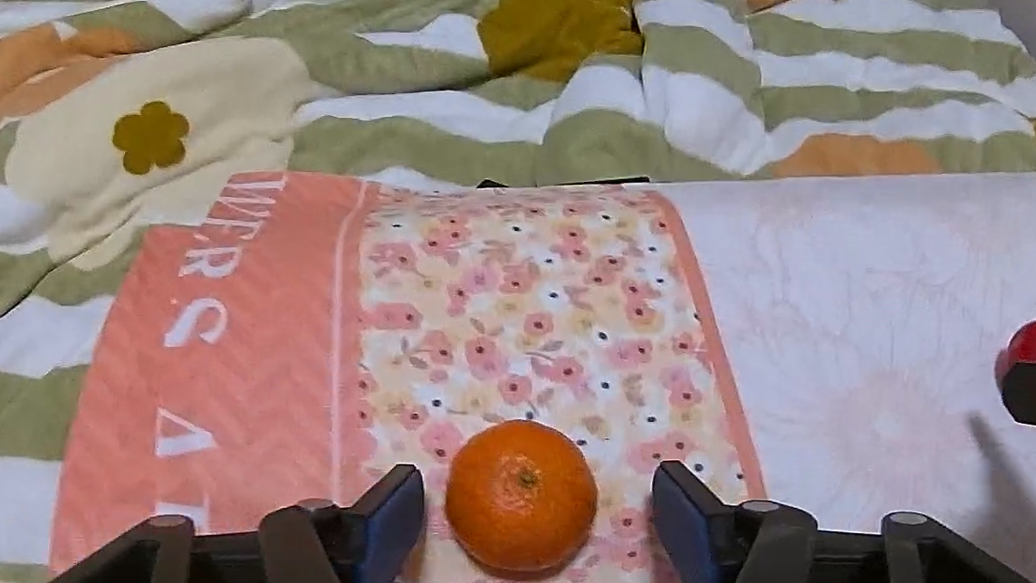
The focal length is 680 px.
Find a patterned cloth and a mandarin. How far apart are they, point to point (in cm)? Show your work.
Patterned cloth: pixel (858, 311), depth ≈ 21.5 cm
Mandarin: pixel (521, 497), depth ≈ 14.5 cm
Gap in the image plane ≈ 12.1 cm
Depth gap = 21.5 - 14.5 = 7.0 cm
Distance = √(gap in the image plane² + depth gap²) = √(12.1² + 7.0²) = 14.0 cm
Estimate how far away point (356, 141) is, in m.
0.504
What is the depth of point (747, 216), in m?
0.236
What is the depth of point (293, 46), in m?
0.526
